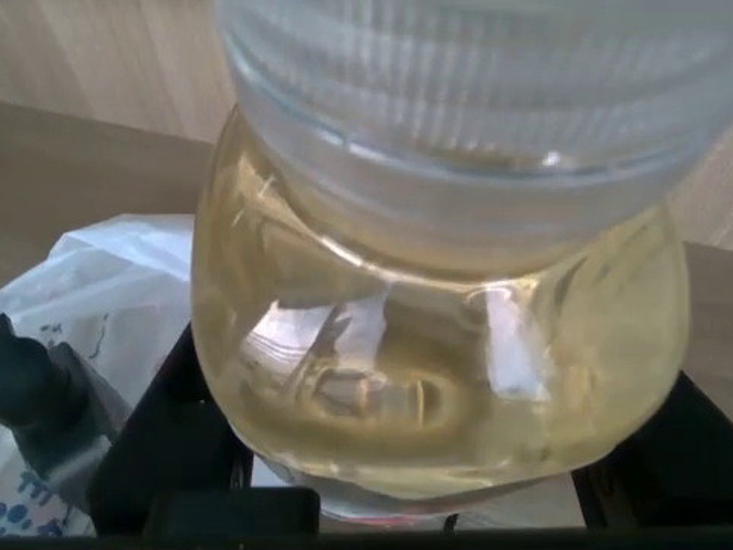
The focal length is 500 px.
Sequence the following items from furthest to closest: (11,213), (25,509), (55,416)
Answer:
(11,213)
(25,509)
(55,416)

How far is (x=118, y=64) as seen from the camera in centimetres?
43.2

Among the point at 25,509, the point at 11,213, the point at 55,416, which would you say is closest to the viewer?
the point at 55,416

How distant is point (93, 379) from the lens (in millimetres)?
224

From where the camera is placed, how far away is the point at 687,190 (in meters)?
0.346

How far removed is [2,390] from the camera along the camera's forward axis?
18.5cm

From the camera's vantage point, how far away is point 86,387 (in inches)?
8.44

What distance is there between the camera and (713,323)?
35.8 centimetres

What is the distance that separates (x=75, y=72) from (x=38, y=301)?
0.931ft

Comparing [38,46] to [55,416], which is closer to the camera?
[55,416]

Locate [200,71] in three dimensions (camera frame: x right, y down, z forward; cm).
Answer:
(-13.8, -17.0, 40.8)

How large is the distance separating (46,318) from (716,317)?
17.35 inches

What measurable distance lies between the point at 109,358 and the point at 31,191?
0.271 metres

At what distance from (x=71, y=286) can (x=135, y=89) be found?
249mm

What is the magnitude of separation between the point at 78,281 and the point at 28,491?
0.123 m

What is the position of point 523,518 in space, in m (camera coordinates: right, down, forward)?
(0.088, 0.137, 0.283)

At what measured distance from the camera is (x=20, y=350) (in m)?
0.192

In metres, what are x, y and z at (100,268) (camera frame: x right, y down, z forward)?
(-0.151, -0.004, 0.276)

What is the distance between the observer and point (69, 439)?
20.6cm

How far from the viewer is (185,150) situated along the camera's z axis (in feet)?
1.566

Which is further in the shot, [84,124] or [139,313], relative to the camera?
[84,124]

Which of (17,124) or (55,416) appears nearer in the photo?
(55,416)

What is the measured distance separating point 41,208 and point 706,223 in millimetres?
542
